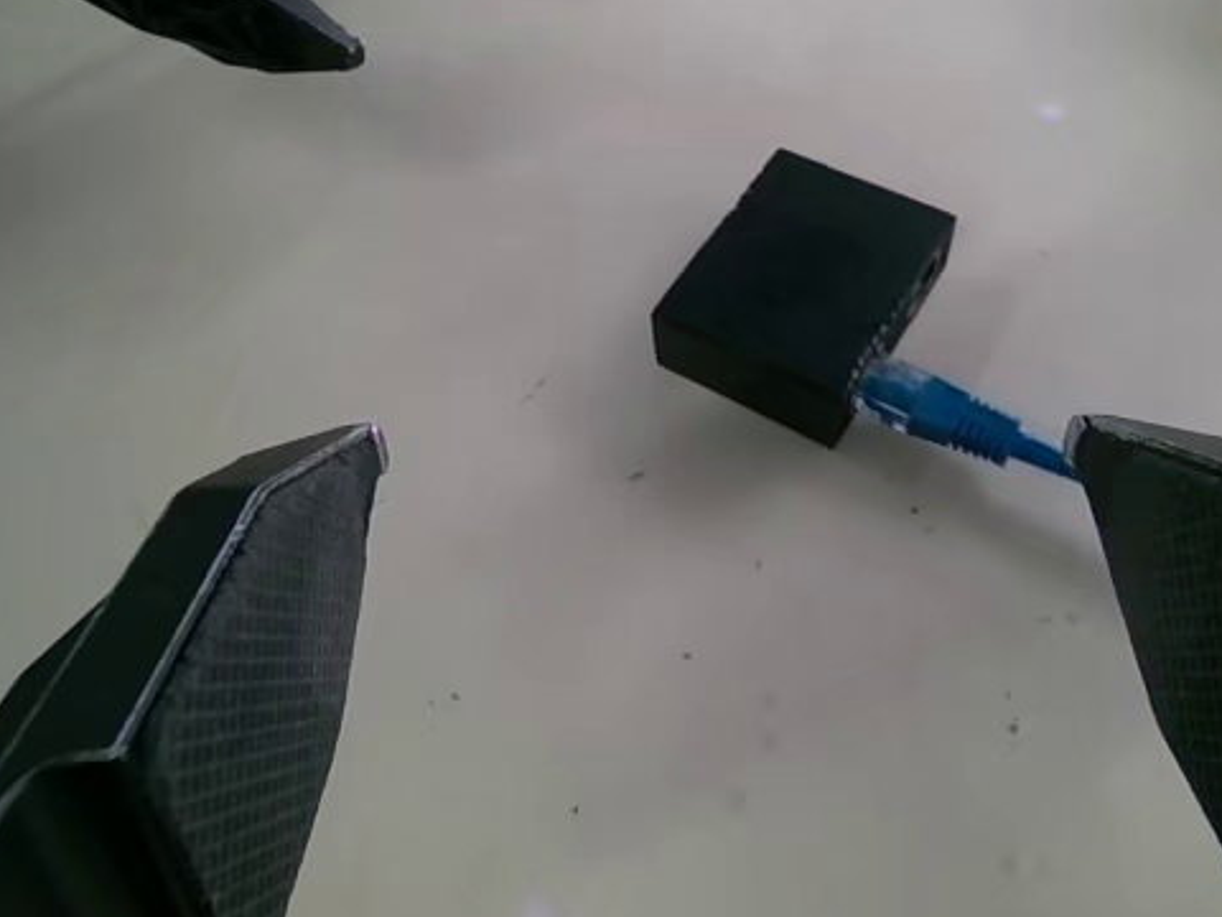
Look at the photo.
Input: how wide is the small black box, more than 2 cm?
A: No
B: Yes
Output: B
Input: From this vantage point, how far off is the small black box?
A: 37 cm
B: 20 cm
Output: B
